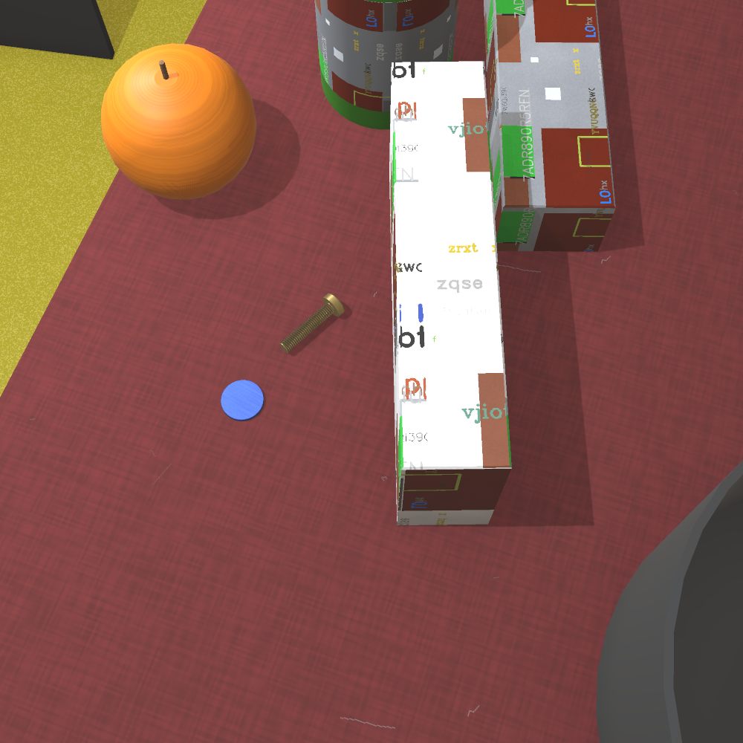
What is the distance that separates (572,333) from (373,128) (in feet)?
0.486

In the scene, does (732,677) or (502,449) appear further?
(732,677)

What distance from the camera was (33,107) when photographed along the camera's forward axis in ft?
5.138

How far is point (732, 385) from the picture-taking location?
1.509ft

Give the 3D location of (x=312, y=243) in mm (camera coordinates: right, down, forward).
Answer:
(-29, -62, 489)

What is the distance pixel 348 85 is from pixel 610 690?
0.300 meters

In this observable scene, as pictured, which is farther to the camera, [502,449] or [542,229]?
[542,229]

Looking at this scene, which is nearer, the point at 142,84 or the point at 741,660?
the point at 741,660

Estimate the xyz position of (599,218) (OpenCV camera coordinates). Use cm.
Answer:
(10.4, -7.0, 45.7)

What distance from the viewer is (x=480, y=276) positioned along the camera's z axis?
0.387 metres

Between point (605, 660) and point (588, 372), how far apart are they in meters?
0.131

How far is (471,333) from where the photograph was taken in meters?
0.378

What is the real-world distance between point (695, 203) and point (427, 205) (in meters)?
0.169

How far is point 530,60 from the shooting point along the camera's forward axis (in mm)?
480

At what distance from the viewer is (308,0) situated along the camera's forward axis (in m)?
0.547

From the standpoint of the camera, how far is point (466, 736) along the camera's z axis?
0.403 metres

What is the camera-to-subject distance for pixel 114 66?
1595mm
